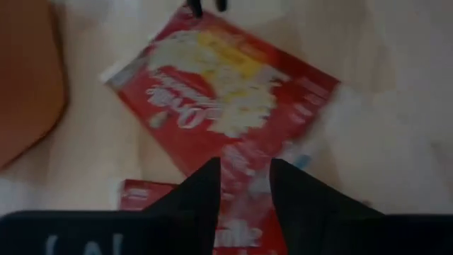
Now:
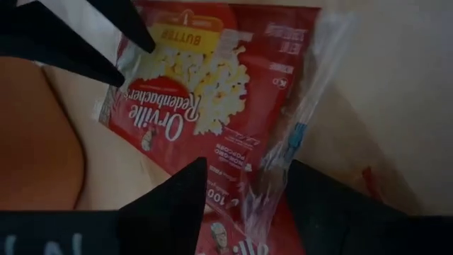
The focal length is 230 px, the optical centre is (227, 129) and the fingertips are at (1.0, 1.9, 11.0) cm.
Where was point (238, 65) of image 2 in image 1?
[270, 94]
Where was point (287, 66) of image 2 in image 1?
[307, 110]
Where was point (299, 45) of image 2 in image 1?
[321, 100]
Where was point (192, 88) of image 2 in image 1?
[220, 94]
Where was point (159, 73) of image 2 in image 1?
[194, 70]
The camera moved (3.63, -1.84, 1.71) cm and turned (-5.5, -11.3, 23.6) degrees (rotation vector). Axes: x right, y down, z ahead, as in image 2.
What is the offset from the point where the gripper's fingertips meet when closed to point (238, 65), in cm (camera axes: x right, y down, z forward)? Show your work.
In image 1: (270, 94)
Lens distortion: small
With the camera's turn undone = (270, 94) rotated by (5.5, 11.3, -23.6) degrees = (295, 44)
Disparity in x = 295 - 238 = 57 px
Pixels from centre = 295 - 227 = 68 px
Depth = (focal length * move right - pixels from centre * move ahead) / disparity = (230 * 3.63 - 68 * 1.71) / 57 = (834.9 - 116.28) / 57 = 718.62 / 57 = 12.6 cm
Right of the camera = (x - centre x) * depth / focal length = (238 - 227) * 12.6 / 230 = 0.6 cm
Down from the camera = (y - centre y) * depth / focal length = (65 - 129) * 12.6 / 230 = -3.5 cm
Offset = (right, down, depth) - fingertips = (0.6, -3.5, 12.6) - (1.0, 1.9, 11.0) = (-0.4, -5.4, 1.6) cm
Between the fingers? no
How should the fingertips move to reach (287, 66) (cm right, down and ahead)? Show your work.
In image 1: (307, 110)
Lens distortion: small
With the camera's turn undone = (307, 110) rotated by (5.5, 11.3, -23.6) degrees = (342, 41)
Disparity in x = 342 - 287 = 55 px
Pixels from centre = 342 - 227 = 115 px
Depth = (focal length * move right - pixels from centre * move ahead) / disparity = (230 * 3.63 - 115 * 1.71) / 55 = (834.9 - 196.65) / 55 = 638.25 / 55 = 11.6 cm
Right of the camera = (x - centre x) * depth / focal length = (287 - 227) * 11.6 / 230 = 3.0 cm
Down from the camera = (y - centre y) * depth / focal length = (66 - 129) * 11.6 / 230 = -3.2 cm
Offset = (right, down, depth) - fingertips = (3.0, -3.2, 11.6) - (1.0, 1.9, 11.0) = (2.0, -5.1, 0.6) cm
Between the fingers? no
